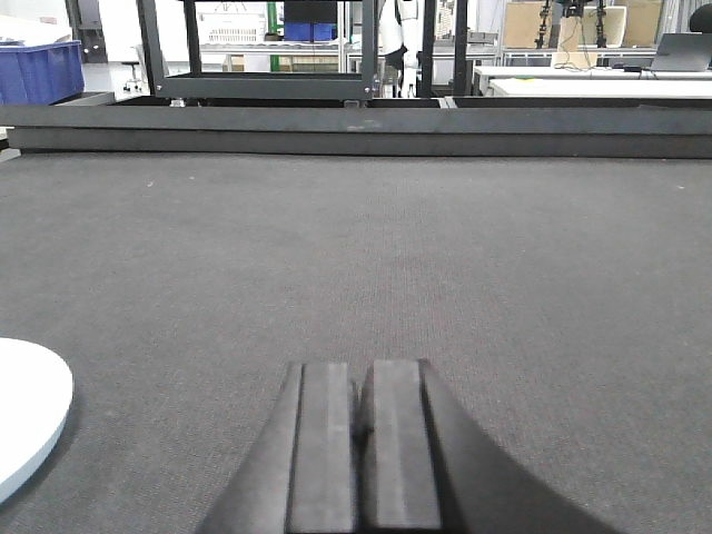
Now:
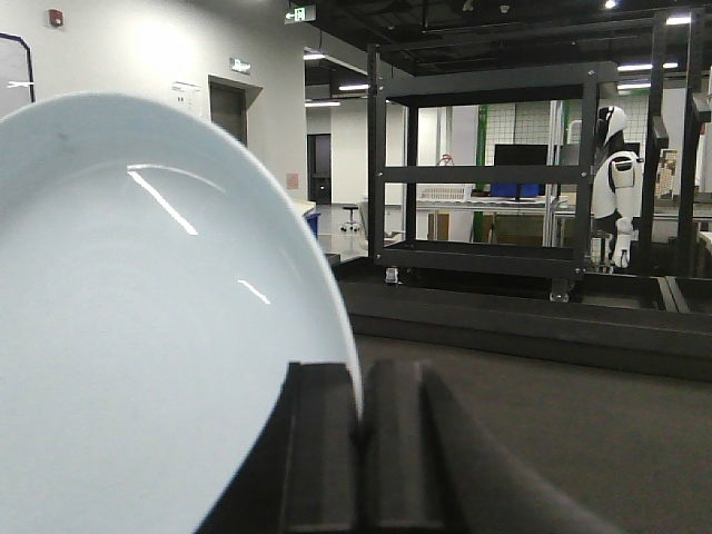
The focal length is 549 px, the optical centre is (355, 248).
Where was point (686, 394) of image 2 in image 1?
[459, 166]
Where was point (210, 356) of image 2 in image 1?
out of view
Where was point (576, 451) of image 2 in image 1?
[362, 211]
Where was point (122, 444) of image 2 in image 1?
out of view
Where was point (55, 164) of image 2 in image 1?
out of view
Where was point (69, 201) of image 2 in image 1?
out of view
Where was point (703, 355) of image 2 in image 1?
[473, 134]
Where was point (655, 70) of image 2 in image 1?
out of view
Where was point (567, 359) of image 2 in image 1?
[357, 153]
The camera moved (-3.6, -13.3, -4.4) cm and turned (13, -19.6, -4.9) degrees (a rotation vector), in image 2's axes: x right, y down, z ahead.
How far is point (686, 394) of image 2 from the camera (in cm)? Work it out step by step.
In image 1: (459, 166)
Lens distortion: small
Corrected for the turn = (459, 166) rotated by (-13, 19.6, 4.9) degrees = (677, 309)
Shift in y = 309 - 394 = -85 px
Pixels from centre = 309 - 248 = 61 px
Depth = (focal length * move down - pixels from centre * move ahead) / shift = (549 * (-13.3) - 61 * (-4.4)) / (-85) = (-7301.7 - (-268.4)) / (-85) = -7033.3 / (-85) = 82.7 cm
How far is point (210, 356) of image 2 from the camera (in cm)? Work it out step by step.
In image 1: out of view, so can't triangulate
Depth by eye: about 15.8 cm
